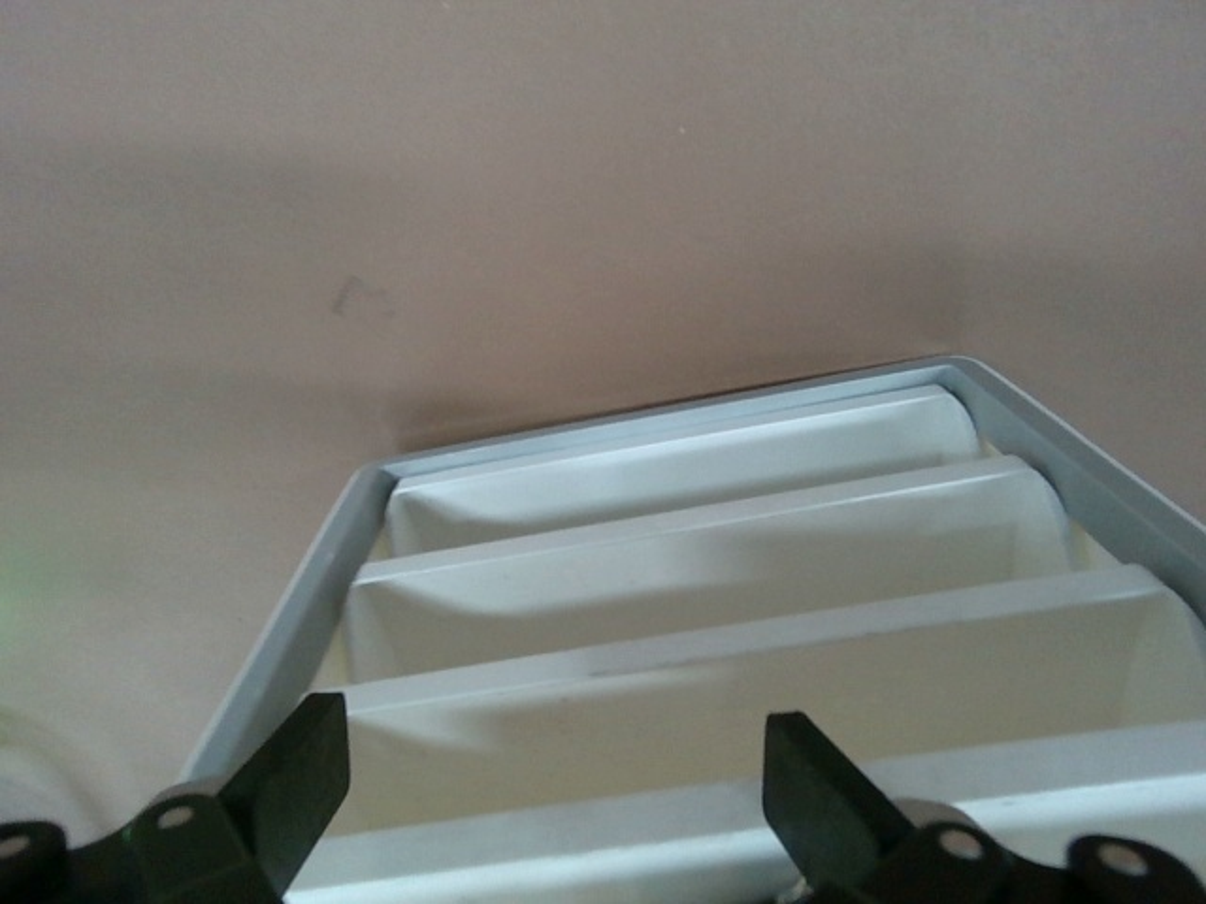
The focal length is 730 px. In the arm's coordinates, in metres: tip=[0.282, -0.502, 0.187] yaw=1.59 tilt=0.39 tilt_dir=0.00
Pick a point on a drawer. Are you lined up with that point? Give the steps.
Drawer: pixel (622, 859)
Where the gripper would land: (587, 397)
Gap right in the image ≈ 0.013 m
Gap up in the image ≈ -0.010 m
Image right, in the arm's axes = (cos(yaw), sin(yaw)) = (cos(1.59), sin(1.59)) = (-0.019, 1.000)
Image up, in the arm's axes = (-sin(yaw), cos(yaw)) = (-1.000, -0.019)
Move = gap right × image right + gap up × image up = 0.013 × (-0.019, 1.000) + (-0.010) × (-1.000, -0.019) = (0.010, 0.013) m
Target = tip + move = (0.282, -0.502) + (0.010, 0.013) = (0.292, -0.489) m
Length of the move = √(0.010² + 0.013²) = 0.016 m
Lined up (within 0.02 m)? 0.016 < 0.02, so yes
